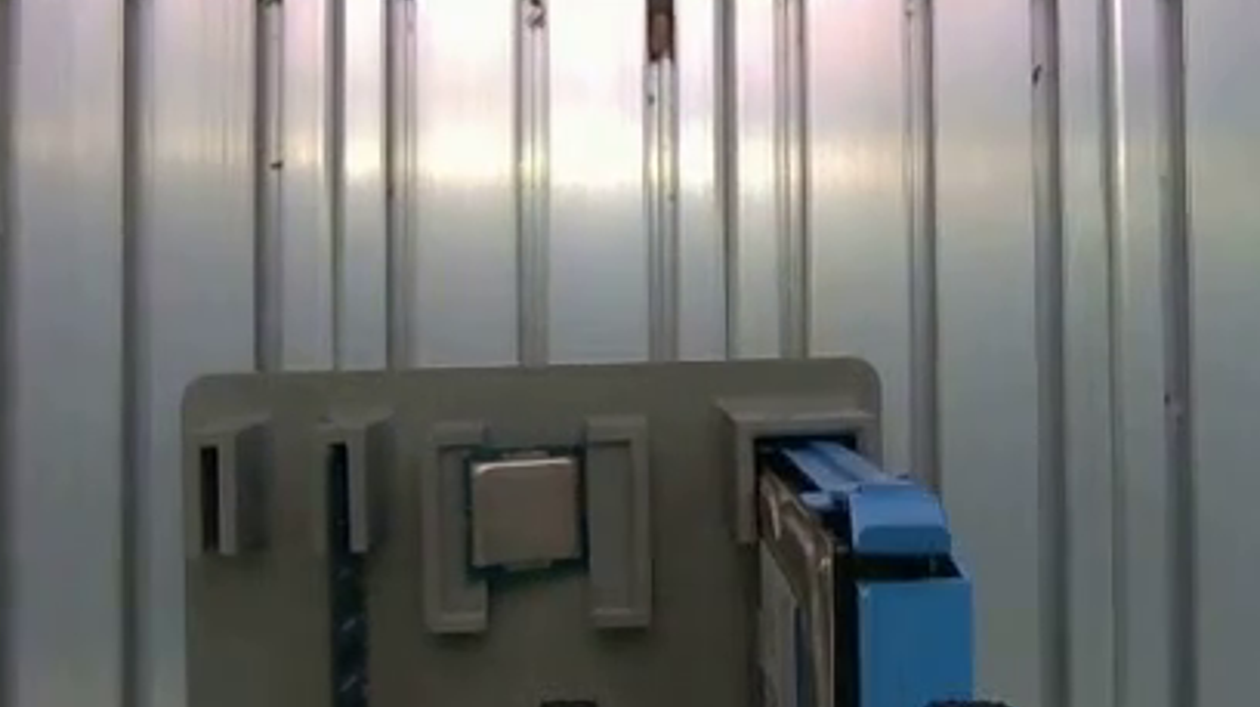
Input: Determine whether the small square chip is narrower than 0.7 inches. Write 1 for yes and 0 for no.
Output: 0
